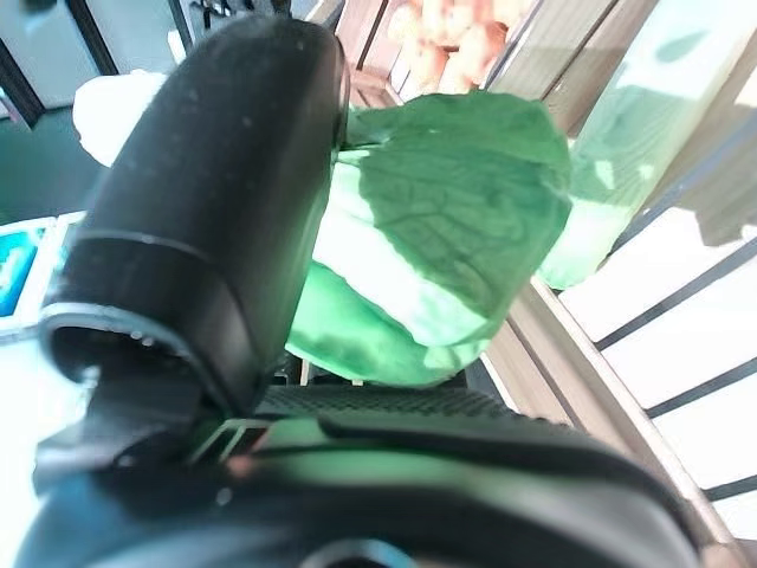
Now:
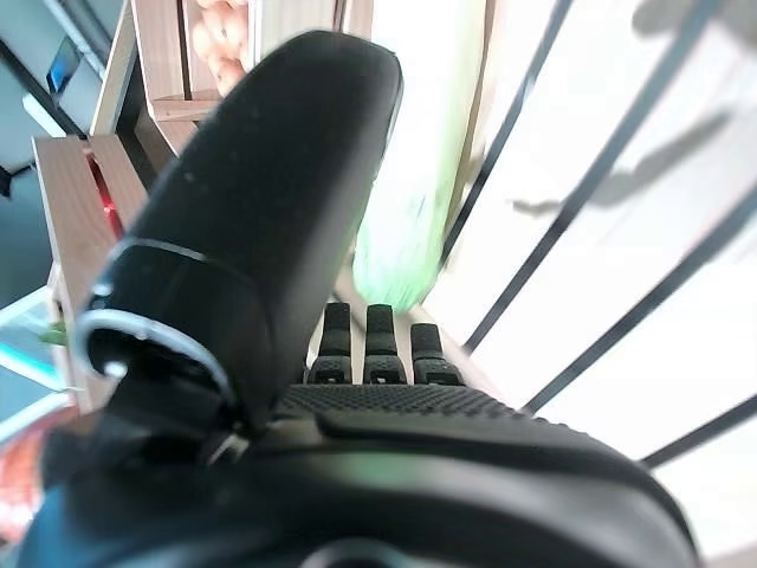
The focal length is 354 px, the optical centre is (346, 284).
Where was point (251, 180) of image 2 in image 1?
on the gripper
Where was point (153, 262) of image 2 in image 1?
on the gripper
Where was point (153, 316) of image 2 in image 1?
on the gripper
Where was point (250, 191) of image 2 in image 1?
on the gripper
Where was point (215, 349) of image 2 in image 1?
on the gripper
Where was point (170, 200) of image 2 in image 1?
on the gripper
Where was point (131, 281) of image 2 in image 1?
on the gripper
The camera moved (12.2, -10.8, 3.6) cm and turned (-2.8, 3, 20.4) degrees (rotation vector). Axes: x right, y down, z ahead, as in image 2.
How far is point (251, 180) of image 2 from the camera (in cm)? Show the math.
In image 1: it moves with the camera, so can't triangulate
Estimated depth ~ 6.1 cm
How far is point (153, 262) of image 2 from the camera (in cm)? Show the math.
In image 1: it moves with the camera, so can't triangulate
Estimated depth ~ 5.2 cm
